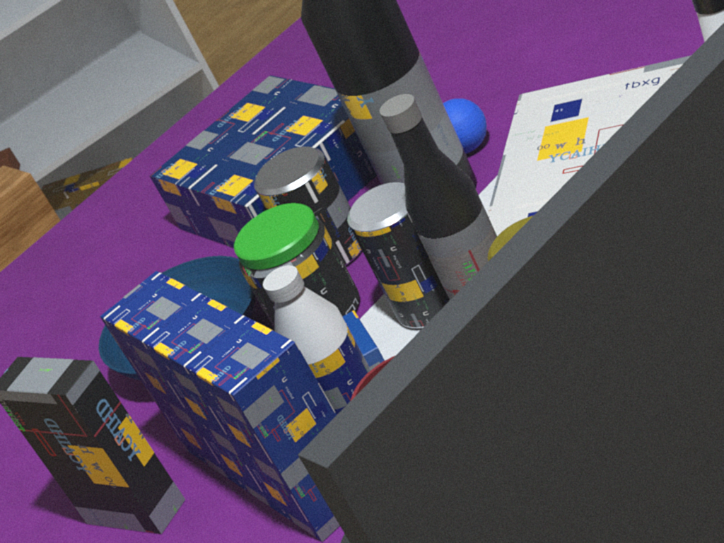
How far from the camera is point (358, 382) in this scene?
4.336 feet

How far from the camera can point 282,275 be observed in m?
1.286

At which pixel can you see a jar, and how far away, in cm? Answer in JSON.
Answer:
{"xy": [298, 248], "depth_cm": 144.9}

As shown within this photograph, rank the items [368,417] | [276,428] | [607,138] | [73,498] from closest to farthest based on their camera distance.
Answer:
[368,417], [276,428], [73,498], [607,138]

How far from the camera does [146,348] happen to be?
4.294 ft

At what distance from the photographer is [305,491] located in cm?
125.9

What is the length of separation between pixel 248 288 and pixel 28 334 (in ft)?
0.982

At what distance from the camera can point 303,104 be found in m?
1.715

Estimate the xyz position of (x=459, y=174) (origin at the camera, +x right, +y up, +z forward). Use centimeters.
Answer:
(8.1, 8.0, 133.0)

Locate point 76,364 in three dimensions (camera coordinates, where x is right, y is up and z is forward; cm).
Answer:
(-23.2, -7.6, 131.1)

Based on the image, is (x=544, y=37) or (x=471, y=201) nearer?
(x=471, y=201)

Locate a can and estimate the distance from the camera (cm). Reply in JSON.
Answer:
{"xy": [397, 254], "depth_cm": 139.8}

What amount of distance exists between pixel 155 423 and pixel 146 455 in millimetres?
149

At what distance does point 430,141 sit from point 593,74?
420 mm

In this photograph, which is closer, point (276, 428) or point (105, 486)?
point (276, 428)

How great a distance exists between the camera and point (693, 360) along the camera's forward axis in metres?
0.830

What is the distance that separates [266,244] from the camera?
1461 mm

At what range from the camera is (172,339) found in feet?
4.226

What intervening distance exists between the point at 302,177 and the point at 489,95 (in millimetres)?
299
